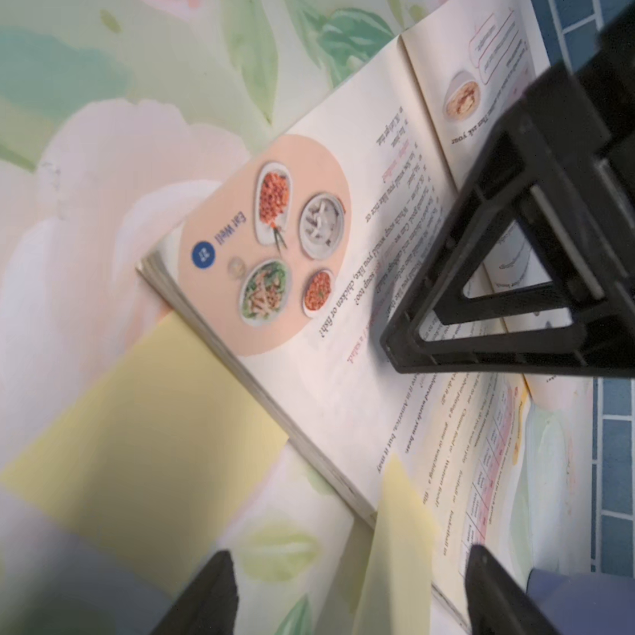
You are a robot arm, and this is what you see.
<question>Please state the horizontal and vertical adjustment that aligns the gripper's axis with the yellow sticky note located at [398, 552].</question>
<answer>Right 0.024 m / down 0.060 m.</answer>
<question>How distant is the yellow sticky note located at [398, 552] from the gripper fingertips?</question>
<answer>0.080 m.</answer>
